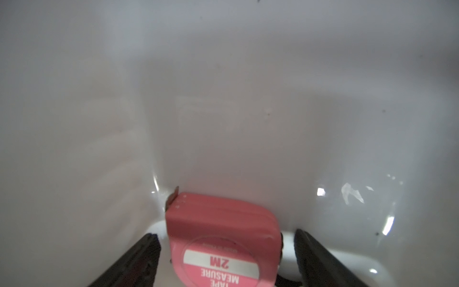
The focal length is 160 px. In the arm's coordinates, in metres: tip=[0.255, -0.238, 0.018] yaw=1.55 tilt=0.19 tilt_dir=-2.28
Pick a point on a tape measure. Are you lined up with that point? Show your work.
Tape measure: pixel (221, 235)
Going straight down, the gripper lands at: (227, 240)
Offset right in the picture ≈ -0.001 m
Offset up in the picture ≈ 0.016 m
Picture right, in the arm's axes = (cos(yaw), sin(yaw)) = (cos(1.55), sin(1.55)) = (0.021, 1.000)
Picture up, in the arm's axes = (-sin(yaw), cos(yaw)) = (-1.000, 0.021)
Move = offset right × picture right + offset up × picture up = -0.001 × (0.021, 1.000) + 0.016 × (-1.000, 0.021) = (-0.016, -0.001) m
New position = tip + move = (0.255, -0.238) + (-0.016, -0.001) = (0.239, -0.239) m
Length of the move = √((-0.016)² + (-0.001)²) = 0.016 m
Lined up (within 0.02 m)? 0.016 < 0.02, so yes
